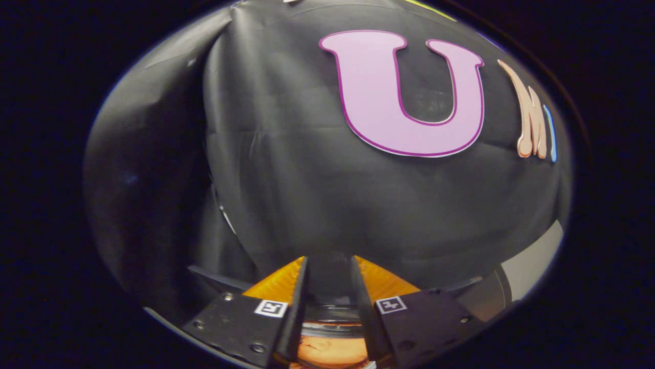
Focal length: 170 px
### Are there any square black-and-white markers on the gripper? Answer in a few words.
Yes, there are.

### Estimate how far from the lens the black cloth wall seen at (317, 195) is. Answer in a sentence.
The distance between the lens and the black cloth wall seen at (317, 195) is 326 mm.

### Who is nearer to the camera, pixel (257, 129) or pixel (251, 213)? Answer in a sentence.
Looking at pixel (257, 129) and pixel (251, 213), what sits nearer the lens is pixel (257, 129).

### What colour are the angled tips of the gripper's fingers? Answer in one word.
Orange

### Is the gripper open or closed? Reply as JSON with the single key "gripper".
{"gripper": "open"}

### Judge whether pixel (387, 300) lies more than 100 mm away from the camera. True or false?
False.

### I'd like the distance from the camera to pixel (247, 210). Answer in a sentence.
Along the camera's viewing axis, pixel (247, 210) is 295 mm out.

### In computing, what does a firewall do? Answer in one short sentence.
It monitors network traffic and blocks connections that break its security rules.

